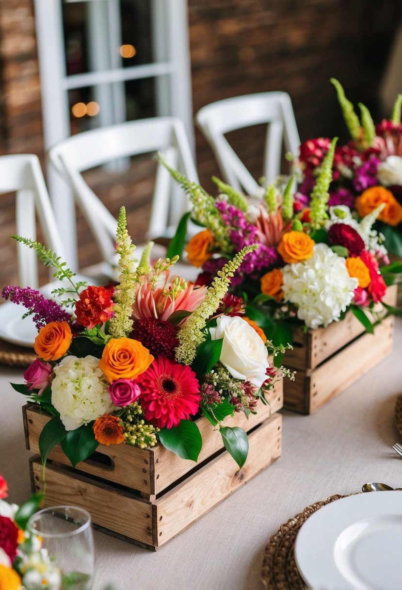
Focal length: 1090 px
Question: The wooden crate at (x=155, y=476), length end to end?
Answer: 1.1 feet

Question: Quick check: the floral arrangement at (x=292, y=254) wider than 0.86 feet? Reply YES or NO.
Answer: YES

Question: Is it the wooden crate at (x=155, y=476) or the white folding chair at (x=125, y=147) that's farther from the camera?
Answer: the white folding chair

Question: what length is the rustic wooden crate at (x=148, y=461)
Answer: 1.1 feet

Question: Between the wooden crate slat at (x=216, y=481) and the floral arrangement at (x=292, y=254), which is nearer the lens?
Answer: the wooden crate slat

